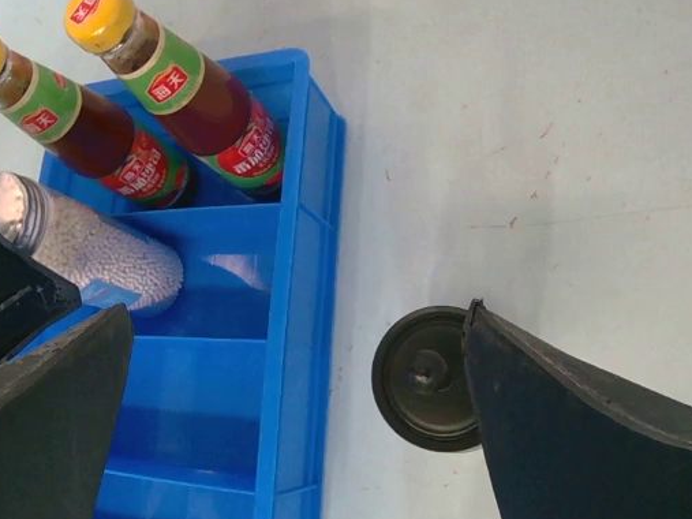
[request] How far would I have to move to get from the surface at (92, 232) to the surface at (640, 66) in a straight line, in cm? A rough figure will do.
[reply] 35 centimeters
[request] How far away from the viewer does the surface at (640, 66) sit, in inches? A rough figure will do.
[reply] 15 inches
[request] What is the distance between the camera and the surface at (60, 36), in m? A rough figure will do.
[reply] 0.55 meters
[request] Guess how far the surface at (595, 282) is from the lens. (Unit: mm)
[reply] 347 millimeters
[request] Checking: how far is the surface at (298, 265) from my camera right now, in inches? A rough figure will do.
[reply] 13 inches
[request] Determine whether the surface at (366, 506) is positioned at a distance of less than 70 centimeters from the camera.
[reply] yes
